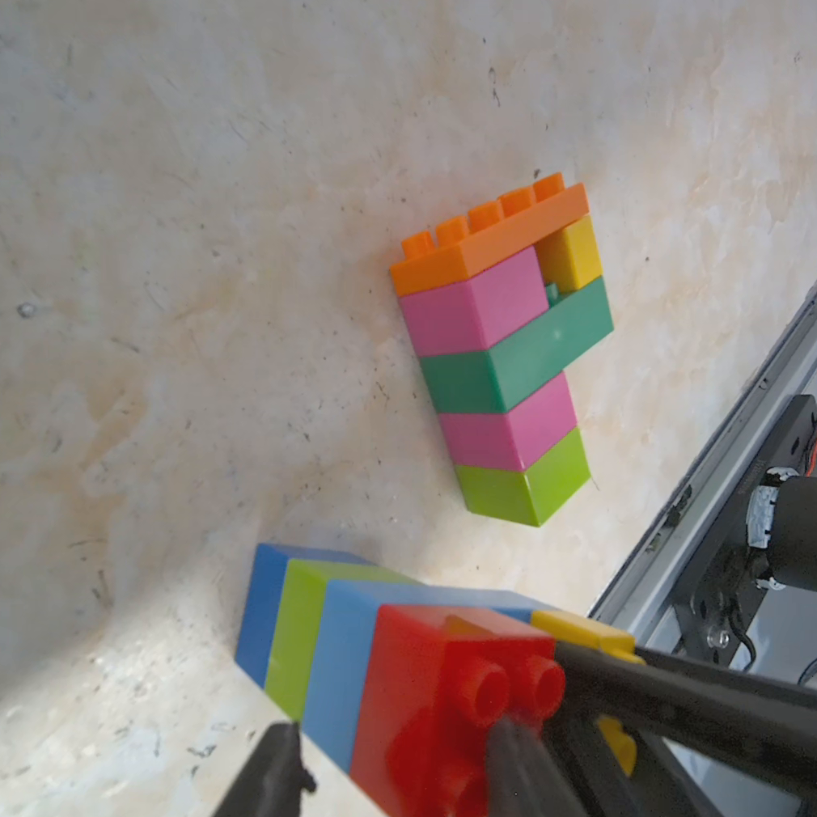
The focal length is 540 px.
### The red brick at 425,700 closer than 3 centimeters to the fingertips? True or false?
True

